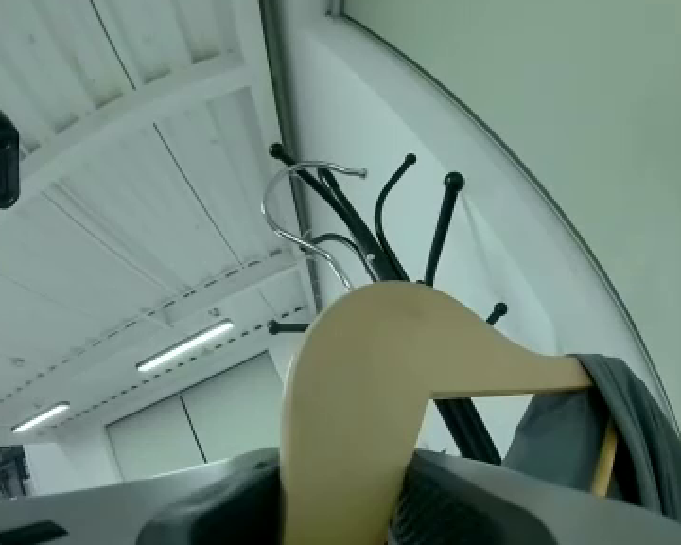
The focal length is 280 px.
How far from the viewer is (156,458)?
350.9cm

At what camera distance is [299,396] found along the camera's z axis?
90 mm

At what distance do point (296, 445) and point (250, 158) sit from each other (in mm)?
1930

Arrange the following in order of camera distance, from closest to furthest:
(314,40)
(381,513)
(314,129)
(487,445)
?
(381,513), (487,445), (314,40), (314,129)

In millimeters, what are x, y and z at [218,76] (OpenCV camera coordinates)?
(-517, -848, 1069)

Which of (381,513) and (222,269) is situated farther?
(222,269)

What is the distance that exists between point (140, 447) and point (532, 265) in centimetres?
550.4

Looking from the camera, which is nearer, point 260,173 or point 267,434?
point 260,173

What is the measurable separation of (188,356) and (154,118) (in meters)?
3.666

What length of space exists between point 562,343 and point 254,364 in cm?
444.8

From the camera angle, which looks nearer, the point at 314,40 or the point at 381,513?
the point at 381,513

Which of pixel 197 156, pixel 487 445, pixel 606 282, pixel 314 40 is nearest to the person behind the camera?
pixel 487 445

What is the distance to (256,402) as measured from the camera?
13.190ft

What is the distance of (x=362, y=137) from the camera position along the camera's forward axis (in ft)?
2.906

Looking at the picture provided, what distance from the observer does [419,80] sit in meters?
0.731

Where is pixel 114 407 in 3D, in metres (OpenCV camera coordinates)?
(-3.712, 2.108, 3.633)

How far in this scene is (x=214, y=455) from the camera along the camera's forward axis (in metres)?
3.633

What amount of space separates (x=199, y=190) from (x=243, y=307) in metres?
1.884

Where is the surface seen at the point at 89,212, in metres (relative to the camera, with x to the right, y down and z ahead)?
(-1.500, -0.393, 1.404)

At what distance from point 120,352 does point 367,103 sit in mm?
3149

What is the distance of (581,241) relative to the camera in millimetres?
501

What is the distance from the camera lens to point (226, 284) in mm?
2696

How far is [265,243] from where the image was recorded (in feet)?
8.618
